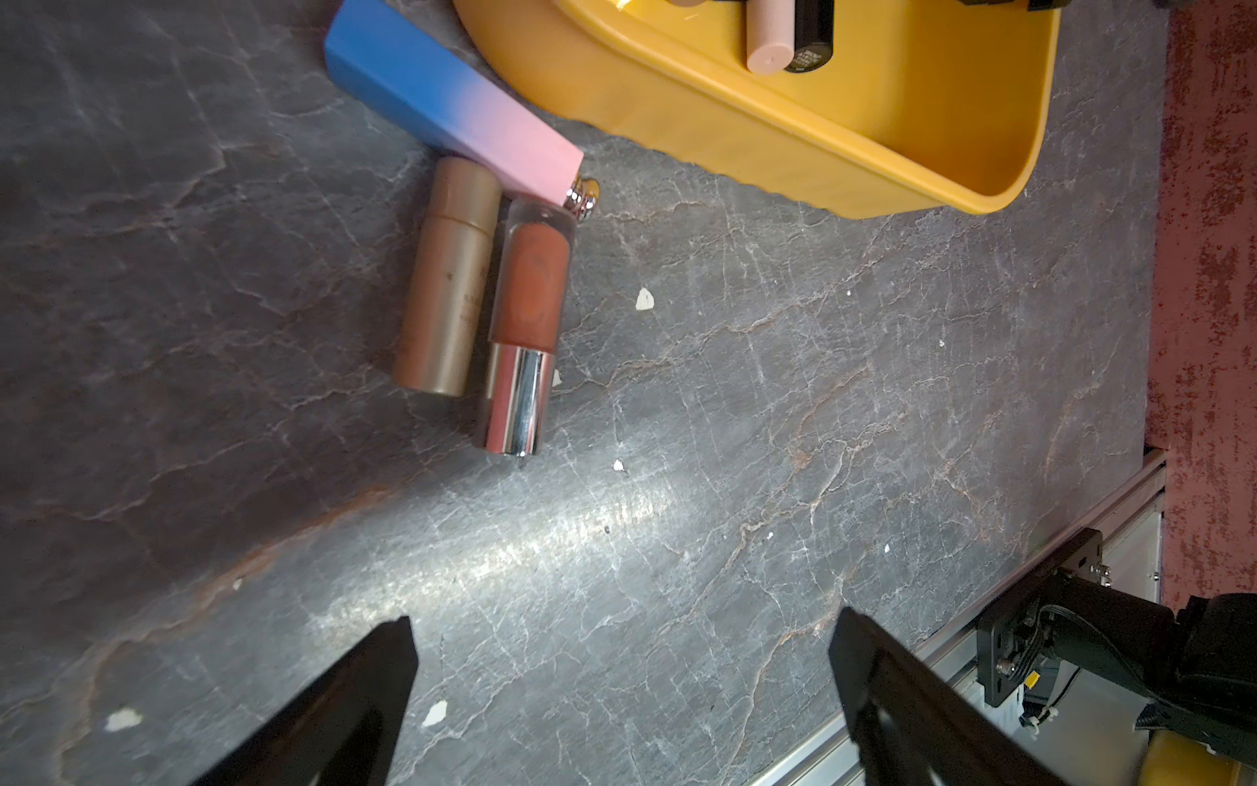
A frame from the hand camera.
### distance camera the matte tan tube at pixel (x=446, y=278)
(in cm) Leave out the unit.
13

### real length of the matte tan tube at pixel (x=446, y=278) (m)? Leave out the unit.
0.06

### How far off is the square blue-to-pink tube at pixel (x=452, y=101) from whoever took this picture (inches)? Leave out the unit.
5

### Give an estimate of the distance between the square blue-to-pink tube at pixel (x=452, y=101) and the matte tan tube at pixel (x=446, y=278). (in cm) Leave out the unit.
5

